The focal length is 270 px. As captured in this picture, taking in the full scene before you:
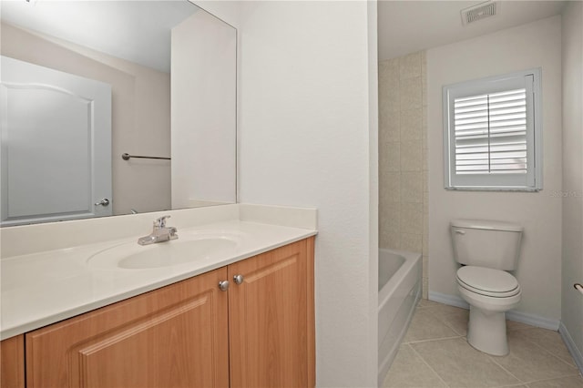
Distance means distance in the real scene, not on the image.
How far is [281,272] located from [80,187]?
851mm

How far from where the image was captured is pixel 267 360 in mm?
1022

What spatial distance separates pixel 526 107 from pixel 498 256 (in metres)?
1.12

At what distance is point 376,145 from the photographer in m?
1.23

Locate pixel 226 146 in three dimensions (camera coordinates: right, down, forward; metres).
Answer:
(-0.38, -0.28, 1.56)

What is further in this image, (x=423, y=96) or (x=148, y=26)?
(x=423, y=96)

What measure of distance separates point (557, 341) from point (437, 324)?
72cm

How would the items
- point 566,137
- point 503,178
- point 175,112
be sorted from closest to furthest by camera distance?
point 175,112 < point 566,137 < point 503,178

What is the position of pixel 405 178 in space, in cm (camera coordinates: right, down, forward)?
(106, -15, 247)

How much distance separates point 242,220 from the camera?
1.57 m

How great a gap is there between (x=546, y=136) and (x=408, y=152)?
0.92 metres

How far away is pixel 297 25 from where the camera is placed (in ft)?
4.39

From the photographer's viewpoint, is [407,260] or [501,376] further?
[407,260]

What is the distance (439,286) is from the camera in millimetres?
2357

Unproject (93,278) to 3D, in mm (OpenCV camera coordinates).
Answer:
(-511, 217, 687)

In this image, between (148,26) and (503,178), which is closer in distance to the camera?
(148,26)

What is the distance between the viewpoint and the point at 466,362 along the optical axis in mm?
1596

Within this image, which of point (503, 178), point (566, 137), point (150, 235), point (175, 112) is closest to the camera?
point (150, 235)

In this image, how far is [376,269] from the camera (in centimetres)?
126

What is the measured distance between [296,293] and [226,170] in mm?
810

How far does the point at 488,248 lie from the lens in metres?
2.00

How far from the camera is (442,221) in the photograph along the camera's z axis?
232 centimetres

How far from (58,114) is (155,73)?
0.45 metres
